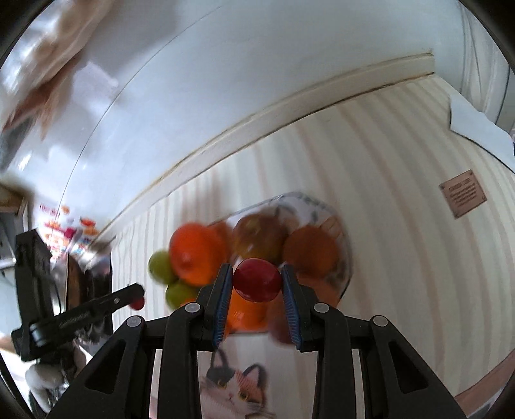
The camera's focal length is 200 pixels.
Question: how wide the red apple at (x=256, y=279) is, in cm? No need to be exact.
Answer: 3 cm

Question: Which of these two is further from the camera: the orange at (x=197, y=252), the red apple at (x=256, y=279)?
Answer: the orange

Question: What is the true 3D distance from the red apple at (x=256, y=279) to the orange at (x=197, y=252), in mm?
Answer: 136 mm

